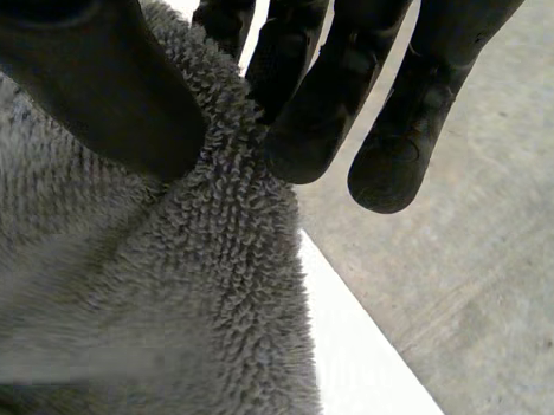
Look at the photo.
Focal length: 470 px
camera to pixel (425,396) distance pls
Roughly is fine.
Its depth is about 61 cm.
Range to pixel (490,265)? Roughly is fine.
That's 61 cm.
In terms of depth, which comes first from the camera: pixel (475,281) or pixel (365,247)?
Pixel (475,281) is closer.
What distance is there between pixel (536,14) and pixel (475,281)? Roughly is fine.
Approximately 35 cm.
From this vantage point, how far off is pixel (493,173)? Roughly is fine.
Roughly 63 cm from the viewpoint.
